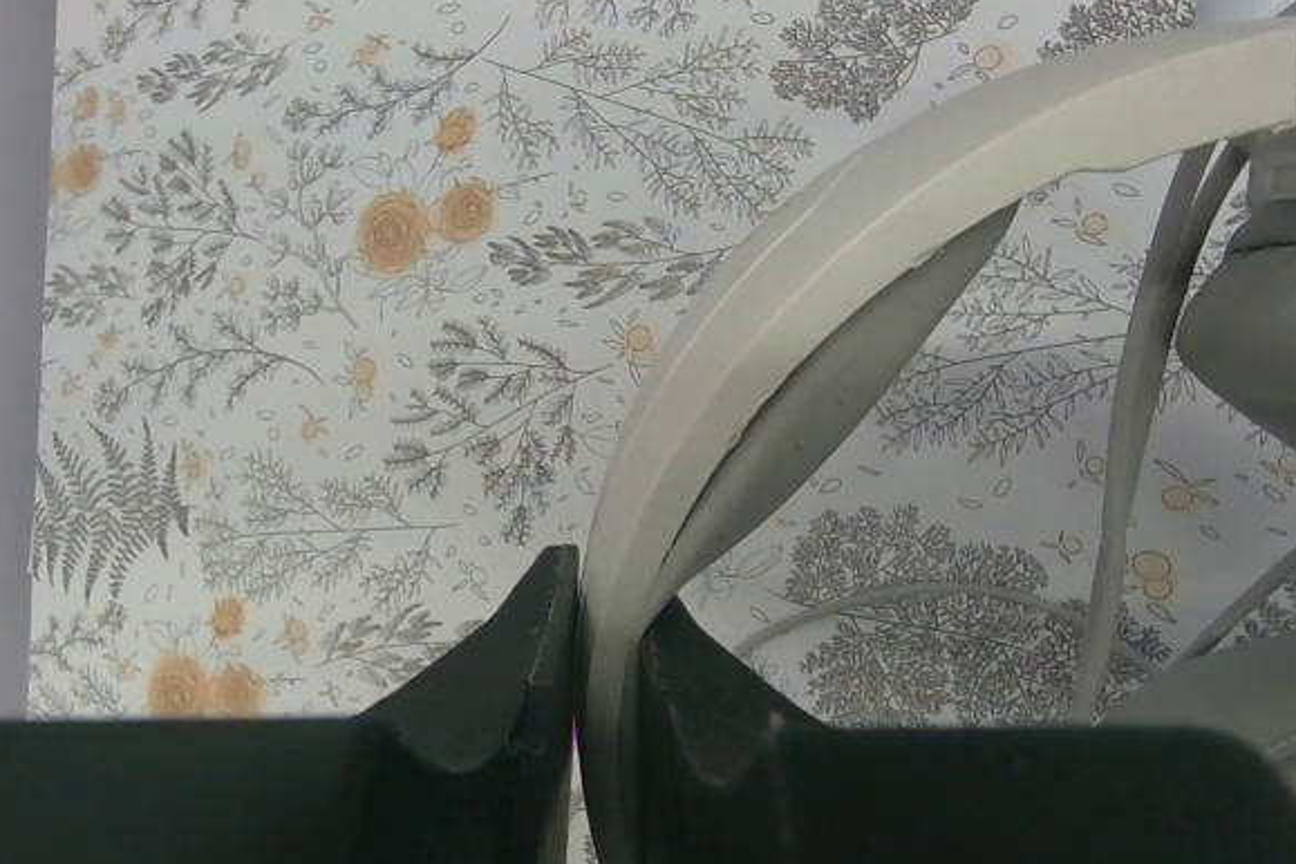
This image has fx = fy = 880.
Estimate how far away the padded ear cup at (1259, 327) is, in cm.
13.1
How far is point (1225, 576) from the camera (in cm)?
28.4
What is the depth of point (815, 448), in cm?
11.2
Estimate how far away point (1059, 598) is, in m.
0.30
